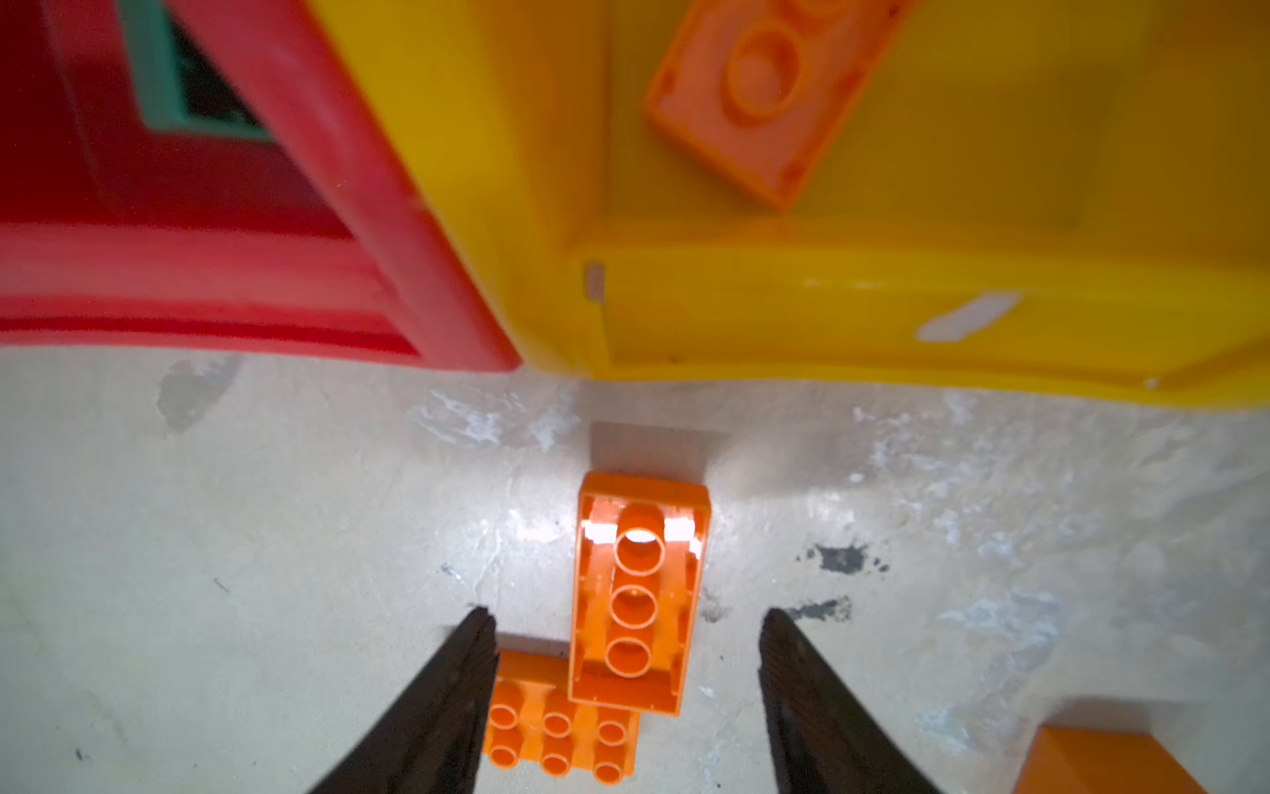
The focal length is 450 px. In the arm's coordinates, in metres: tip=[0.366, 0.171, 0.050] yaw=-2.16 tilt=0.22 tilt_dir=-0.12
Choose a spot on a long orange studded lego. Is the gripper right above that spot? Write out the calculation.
Long orange studded lego: at (641, 519)
Spot straight below the gripper: (629, 586)
Gap right in the image: about 0.003 m
Gap up in the image: about 0.017 m
Image right, in the arm's axes = (cos(yaw), sin(yaw)) = (cos(-2.16), sin(-2.16)) = (-0.556, -0.831)
Image up, in the arm's axes = (-sin(yaw), cos(yaw)) = (0.831, -0.556)
Move = gap right * image right + gap up * image up = 0.003 * (-0.556, -0.831) + 0.017 * (0.831, -0.556) = (0.012, -0.012) m
Target = tip + move = (0.366, 0.171) + (0.012, -0.012) = (0.378, 0.159) m
Length of the move = sqrt(0.012^2 + (-0.012)^2) = 0.017 m
Lined up (within 0.02 m)? 0.017 < 0.02, so yes
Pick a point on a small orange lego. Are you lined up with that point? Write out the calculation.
Small orange lego: at (764, 70)
Spot straight below the gripper: (629, 586)
Gap right in the image: about 0.024 m
Gap up in the image: about 0.104 m
Image right, in the arm's axes = (cos(yaw), sin(yaw)) = (cos(-2.16), sin(-2.16)) = (-0.556, -0.831)
Image up, in the arm's axes = (-sin(yaw), cos(yaw)) = (0.831, -0.556)
Move = gap right * image right + gap up * image up = 0.024 * (-0.556, -0.831) + 0.104 * (0.831, -0.556) = (0.073, -0.078) m
Target = tip + move = (0.366, 0.171) + (0.073, -0.078) = (0.439, 0.093) m
Length of the move = sqrt(0.073^2 + (-0.078)^2) = 0.107 m
Lined up (within 0.02 m)? 0.107 >= 0.02, so no
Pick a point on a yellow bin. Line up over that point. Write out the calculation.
Yellow bin: at (1012, 161)
Spot straight below the gripper: (629, 586)
Gap right in the image: about 0.075 m
Gap up in the image: about 0.091 m
Image right, in the arm's axes = (cos(yaw), sin(yaw)) = (cos(-2.16), sin(-2.16)) = (-0.556, -0.831)
Image up, in the arm's axes = (-sin(yaw), cos(yaw)) = (0.831, -0.556)
Move = gap right * image right + gap up * image up = 0.075 * (-0.556, -0.831) + 0.091 * (0.831, -0.556) = (0.034, -0.113) m
Target = tip + move = (0.366, 0.171) + (0.034, -0.113) = (0.400, 0.058) m
Length of the move = sqrt(0.034^2 + (-0.113)^2) = 0.118 m
Lined up already (within 0.02 m)? 0.118 >= 0.02, so no
